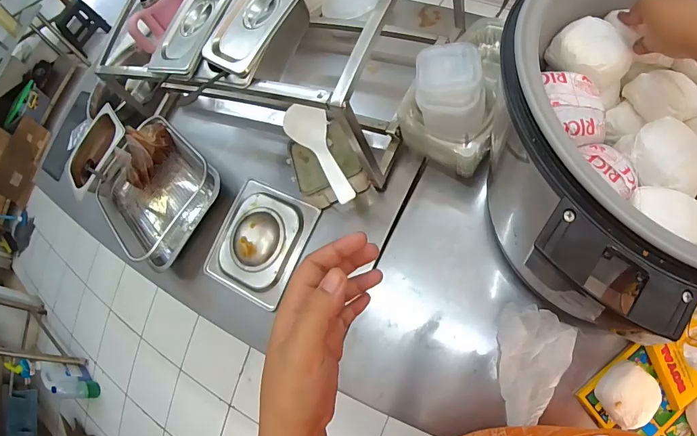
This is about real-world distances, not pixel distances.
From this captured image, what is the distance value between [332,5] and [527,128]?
0.625 m

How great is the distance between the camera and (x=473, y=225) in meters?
0.581

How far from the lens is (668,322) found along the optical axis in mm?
199

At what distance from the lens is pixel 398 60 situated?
70.6cm

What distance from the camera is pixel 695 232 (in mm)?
244

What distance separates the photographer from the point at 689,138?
0.876 ft

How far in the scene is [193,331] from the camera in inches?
65.23

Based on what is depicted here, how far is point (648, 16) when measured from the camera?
0.268 meters

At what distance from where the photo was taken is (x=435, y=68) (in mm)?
482

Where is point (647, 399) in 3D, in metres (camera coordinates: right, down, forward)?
(0.354, 0.223, 0.374)

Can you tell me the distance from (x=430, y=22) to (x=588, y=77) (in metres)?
0.460

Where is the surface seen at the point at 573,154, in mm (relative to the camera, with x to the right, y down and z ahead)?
(148, -47, 248)

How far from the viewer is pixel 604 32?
1.091 ft

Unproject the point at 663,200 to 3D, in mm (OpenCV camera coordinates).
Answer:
(252, -22, 269)

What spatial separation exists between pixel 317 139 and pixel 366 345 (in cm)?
29.7

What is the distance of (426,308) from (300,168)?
273mm
